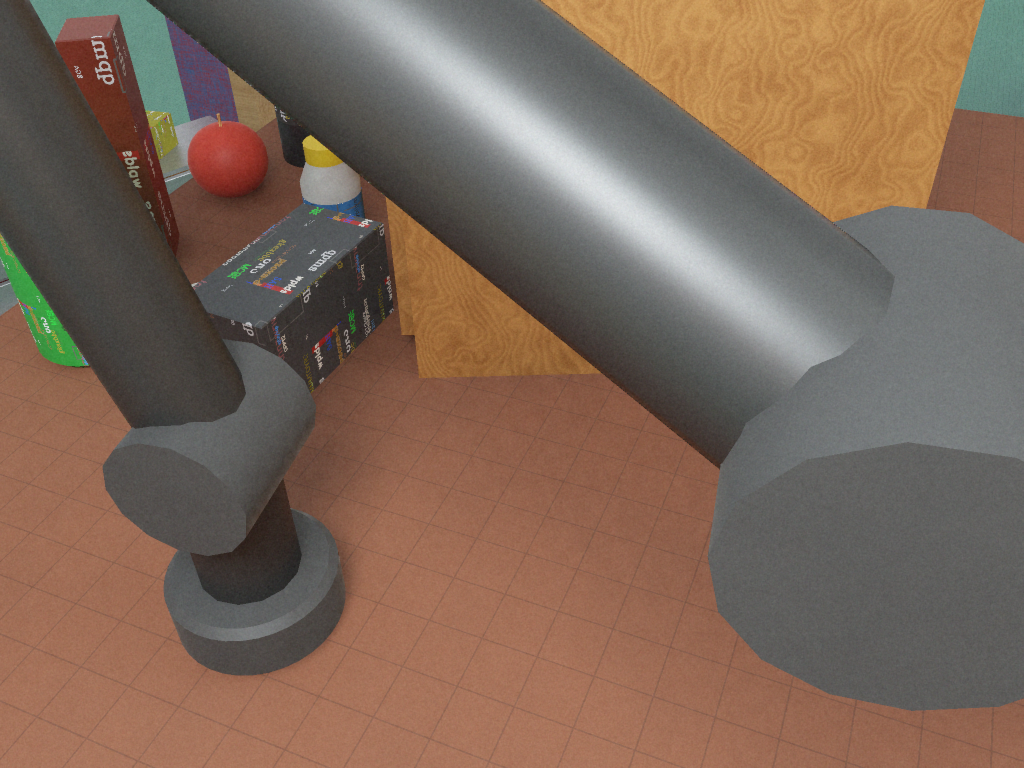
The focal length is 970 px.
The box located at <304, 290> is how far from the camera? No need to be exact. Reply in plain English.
I'd say 23in.

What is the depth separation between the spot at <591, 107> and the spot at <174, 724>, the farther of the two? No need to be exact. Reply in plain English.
Roughly 11in farther from the camera.

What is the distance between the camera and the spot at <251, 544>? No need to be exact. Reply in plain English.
Its depth is about 17in.

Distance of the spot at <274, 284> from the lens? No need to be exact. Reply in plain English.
Looks like 23in.

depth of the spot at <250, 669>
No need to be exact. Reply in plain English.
The camera is 18in from the spot at <250, 669>.

